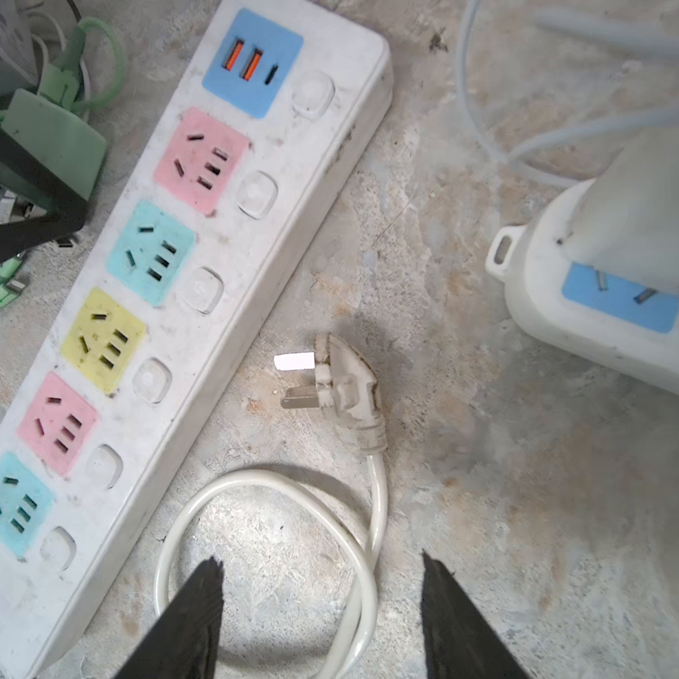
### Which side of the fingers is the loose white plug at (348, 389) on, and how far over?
Approximately 1.3cm right.

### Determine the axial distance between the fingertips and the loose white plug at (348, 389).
6.7cm ahead.

